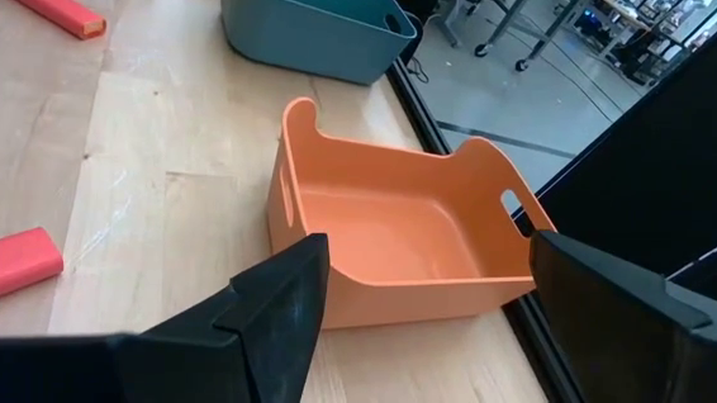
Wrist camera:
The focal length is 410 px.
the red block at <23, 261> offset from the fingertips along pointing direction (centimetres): 6.7
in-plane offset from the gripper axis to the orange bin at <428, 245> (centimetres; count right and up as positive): 2.2, -12.2
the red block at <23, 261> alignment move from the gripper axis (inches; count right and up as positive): -7.2, -1.9
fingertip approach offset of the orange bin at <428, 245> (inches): 8.3
